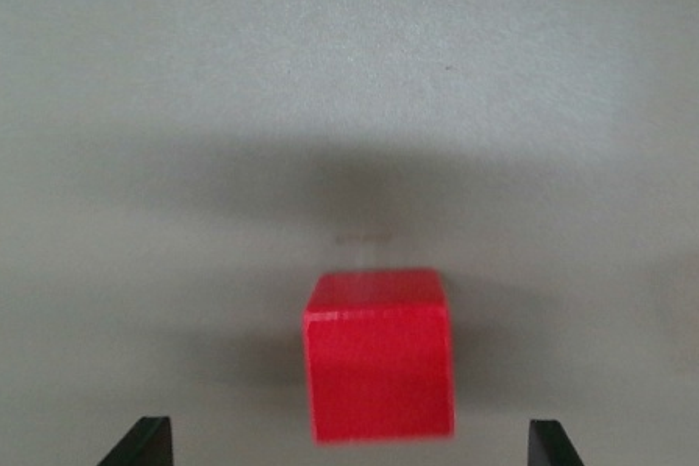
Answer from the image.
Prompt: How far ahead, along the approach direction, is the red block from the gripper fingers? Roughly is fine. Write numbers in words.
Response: Five centimetres

